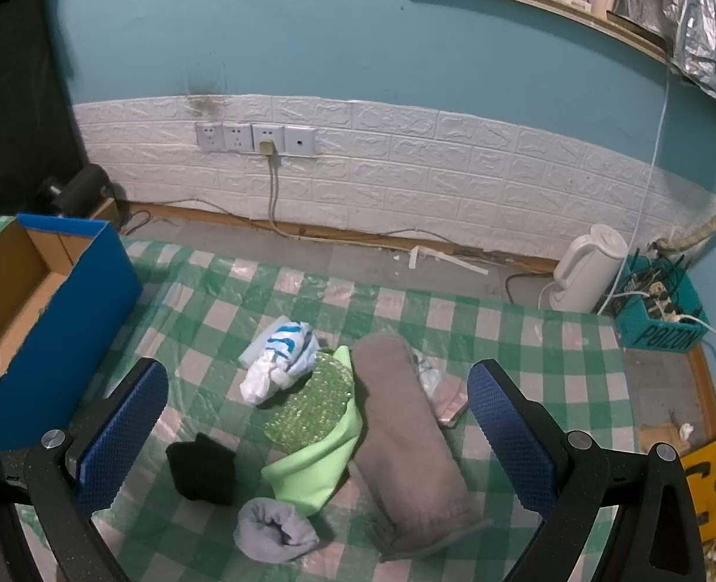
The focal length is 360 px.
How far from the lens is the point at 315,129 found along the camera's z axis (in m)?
0.80

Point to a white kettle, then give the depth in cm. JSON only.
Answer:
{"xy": [588, 275], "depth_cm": 77.2}

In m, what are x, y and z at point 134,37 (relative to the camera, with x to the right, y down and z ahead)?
(-0.560, -0.647, 0.623)

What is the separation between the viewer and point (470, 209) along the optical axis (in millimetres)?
903

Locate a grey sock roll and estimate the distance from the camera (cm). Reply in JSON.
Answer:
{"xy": [276, 526], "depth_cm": 22.8}

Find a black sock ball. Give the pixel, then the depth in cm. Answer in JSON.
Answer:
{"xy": [203, 468], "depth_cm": 25.2}

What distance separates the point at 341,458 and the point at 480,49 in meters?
0.76

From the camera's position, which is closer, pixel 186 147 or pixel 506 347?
pixel 506 347

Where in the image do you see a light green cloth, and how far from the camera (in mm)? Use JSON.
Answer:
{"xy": [317, 468], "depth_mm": 276}

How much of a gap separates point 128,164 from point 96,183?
0.411ft

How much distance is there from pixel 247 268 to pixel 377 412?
9.32 inches

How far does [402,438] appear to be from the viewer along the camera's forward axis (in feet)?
0.86

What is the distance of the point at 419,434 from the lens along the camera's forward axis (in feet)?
0.85

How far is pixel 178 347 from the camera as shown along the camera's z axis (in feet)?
1.14

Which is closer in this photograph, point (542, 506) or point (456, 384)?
point (542, 506)

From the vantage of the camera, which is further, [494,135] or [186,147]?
[186,147]

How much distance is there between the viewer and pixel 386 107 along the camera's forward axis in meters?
0.74

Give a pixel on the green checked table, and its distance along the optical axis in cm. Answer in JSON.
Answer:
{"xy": [509, 351], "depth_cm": 39.0}

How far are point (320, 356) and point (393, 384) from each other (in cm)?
6.9

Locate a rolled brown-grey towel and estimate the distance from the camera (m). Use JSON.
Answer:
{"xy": [407, 433], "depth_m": 0.262}

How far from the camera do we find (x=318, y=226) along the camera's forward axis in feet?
3.36

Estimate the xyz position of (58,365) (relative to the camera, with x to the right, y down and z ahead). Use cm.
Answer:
(-28.5, 8.1, 25.5)

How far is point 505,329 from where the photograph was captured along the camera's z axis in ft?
1.31
